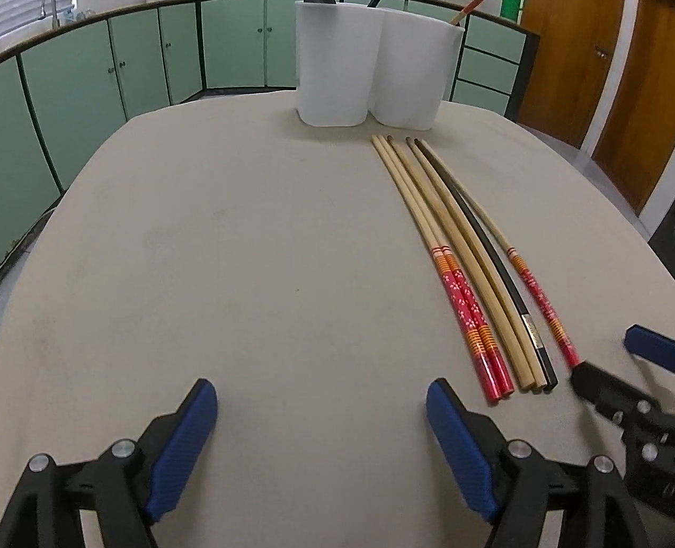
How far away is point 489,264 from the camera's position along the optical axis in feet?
0.563

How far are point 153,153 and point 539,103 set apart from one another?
9.583 ft

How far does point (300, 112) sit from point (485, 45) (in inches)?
76.34

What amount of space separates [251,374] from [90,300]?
0.103 metres

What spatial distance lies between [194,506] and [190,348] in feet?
0.219

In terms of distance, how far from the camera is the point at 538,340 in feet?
0.458

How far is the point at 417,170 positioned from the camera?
238mm

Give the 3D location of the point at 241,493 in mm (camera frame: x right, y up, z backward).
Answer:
(-33, -75, -90)

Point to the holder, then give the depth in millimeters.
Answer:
(373, 61), 246 millimeters

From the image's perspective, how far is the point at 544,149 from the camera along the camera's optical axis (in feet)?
1.152

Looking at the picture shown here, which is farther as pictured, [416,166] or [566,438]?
[416,166]

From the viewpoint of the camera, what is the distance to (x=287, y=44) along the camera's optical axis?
1.684m

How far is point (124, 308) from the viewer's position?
137 mm

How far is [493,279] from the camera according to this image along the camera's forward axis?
6.48 inches

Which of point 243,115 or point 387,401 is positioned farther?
point 243,115

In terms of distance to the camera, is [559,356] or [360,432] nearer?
[360,432]

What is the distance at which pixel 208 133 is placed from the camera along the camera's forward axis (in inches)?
10.80

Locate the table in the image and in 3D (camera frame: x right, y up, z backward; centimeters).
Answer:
(225,283), at (-5.4, -0.4, -15.2)

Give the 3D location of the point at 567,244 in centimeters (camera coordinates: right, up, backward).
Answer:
(17.8, 2.7, -20.6)
